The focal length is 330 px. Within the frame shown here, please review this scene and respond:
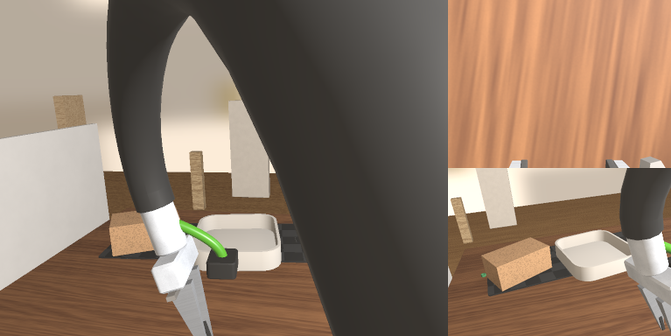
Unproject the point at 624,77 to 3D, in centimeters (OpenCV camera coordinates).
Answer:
(2.3, -0.2, 12.0)

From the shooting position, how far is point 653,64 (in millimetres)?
122

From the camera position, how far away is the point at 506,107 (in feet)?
0.371

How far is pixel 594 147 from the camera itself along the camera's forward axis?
11.7cm

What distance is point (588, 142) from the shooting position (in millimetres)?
117

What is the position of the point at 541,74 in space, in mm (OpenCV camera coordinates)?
(-6, -3, 116)

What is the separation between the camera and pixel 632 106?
12.0cm

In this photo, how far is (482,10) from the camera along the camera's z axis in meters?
0.114

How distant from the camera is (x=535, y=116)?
11.4 cm

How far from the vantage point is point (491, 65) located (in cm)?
11.3

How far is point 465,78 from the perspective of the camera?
111 millimetres
